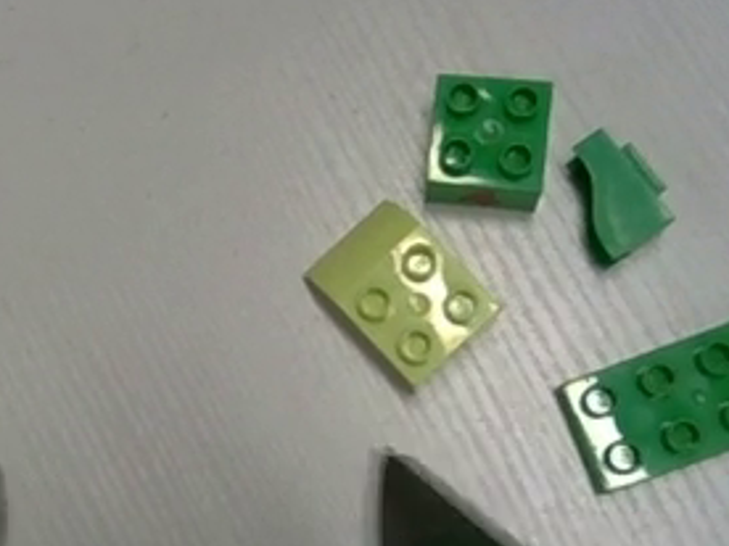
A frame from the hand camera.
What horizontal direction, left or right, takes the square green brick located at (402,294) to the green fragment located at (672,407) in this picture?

right

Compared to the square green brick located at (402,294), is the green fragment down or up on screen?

down

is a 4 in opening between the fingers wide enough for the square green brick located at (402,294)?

yes

